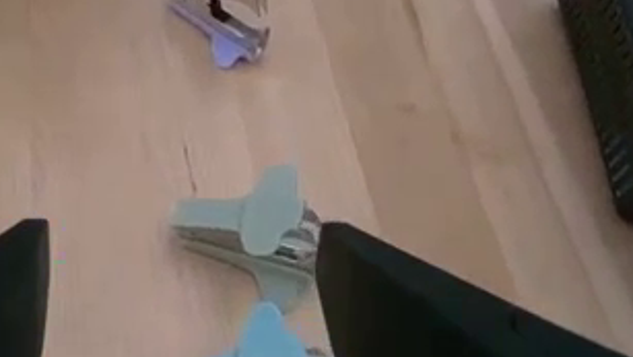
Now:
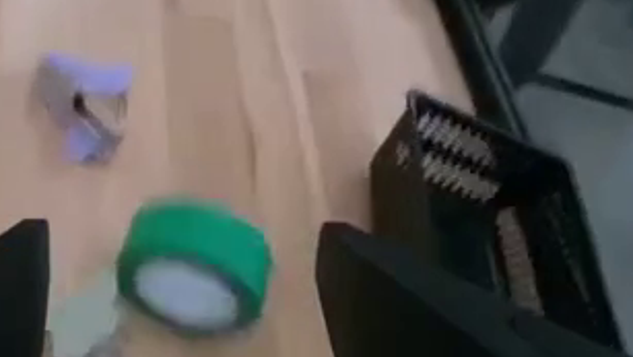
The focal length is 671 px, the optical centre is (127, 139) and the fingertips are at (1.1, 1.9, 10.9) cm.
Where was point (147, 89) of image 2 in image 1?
out of view
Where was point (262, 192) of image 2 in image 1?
[435, 59]
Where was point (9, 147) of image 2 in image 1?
[157, 68]
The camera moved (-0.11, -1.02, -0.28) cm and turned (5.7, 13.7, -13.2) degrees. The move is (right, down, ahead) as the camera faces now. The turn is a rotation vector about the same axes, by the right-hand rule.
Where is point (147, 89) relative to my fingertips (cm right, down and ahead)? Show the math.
In image 1: out of view, so can't triangulate
Estimated depth ≈ 36.0 cm
Right of the camera = (x - centre x) * depth / focal length = (147 - 127) * 36.0 / 671 = 1.1 cm
Down from the camera = (y - centre y) * depth / focal length = (89 - 139) * 36.0 / 671 = -2.7 cm
From the fingertips = (right, down, depth) - fingertips = (1.1, -2.7, 36.0) - (1.1, 1.9, 10.9) = (0.0, -4.6, 25.1) cm
Is that point where the fingertips would close? no
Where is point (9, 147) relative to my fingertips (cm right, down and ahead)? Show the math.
In image 1: (157, 68)
Lens distortion: small
Without the rotation = (157, 68) rotated by (-5.7, -13.7, 13.2) degrees = (4, 124)
Shift in y = 124 - 147 = -23 px
Pixels from centre = 124 - 139 = -15 px
Depth = (focal length * move down - pixels from centre * move ahead) / shift = (671 * (-1.02) - (-15) * (-0.28)) / (-23) = (-684.42 - 4.2) / (-23) = -688.62 / (-23) = 29.9 cm
Right of the camera = (x - centre x) * depth / focal length = (9 - 127) * 29.9 / 671 = -5.3 cm
Down from the camera = (y - centre y) * depth / focal length = (147 - 139) * 29.9 / 671 = 0.4 cm
From the fingertips = (right, down, depth) - fingertips = (-5.3, 0.4, 29.9) - (1.1, 1.9, 10.9) = (-6.4, -1.5, 19.0) cm
Is that point where the fingertips would close? no
